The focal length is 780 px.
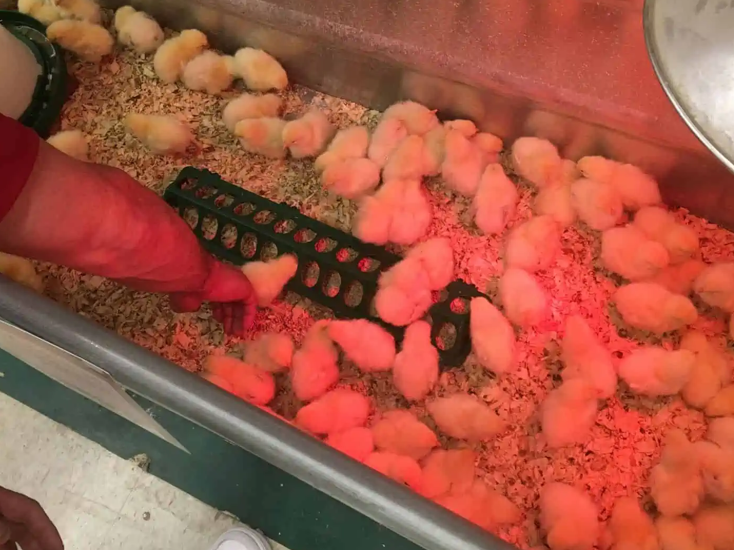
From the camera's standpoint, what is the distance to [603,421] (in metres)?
1.39

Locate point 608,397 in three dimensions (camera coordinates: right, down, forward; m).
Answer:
(0.43, 0.22, 1.39)

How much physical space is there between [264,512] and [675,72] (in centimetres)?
120

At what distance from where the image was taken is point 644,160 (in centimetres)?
151

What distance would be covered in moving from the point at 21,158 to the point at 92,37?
2.74 feet

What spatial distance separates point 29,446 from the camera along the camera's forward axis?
1700 millimetres

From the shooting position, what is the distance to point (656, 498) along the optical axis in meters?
1.28

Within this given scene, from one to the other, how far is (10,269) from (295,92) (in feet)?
2.33

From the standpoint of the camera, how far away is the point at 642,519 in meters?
1.28

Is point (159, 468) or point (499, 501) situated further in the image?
point (159, 468)

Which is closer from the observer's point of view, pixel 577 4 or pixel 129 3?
pixel 577 4

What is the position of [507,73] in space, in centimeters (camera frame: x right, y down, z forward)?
(27, -39, 148)

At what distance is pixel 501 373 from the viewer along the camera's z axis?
1428 mm

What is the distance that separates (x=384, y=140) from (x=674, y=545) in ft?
2.90

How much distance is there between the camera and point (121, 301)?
154 cm

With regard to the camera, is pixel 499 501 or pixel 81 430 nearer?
pixel 499 501

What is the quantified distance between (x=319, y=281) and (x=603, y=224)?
0.55 metres

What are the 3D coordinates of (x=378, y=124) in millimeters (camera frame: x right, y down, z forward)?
(24, -326, 1659)

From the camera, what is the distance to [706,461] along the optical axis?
1269mm

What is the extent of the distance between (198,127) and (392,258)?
21.9 inches

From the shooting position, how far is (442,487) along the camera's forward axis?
51.6 inches
